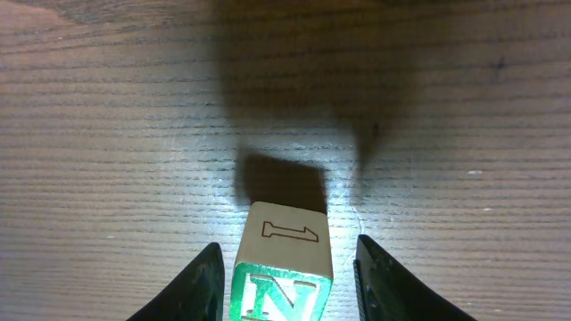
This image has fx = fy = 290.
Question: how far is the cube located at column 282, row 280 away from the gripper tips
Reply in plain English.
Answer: From the fingertips, the distance to the cube located at column 282, row 280 comes to 0.9 cm.

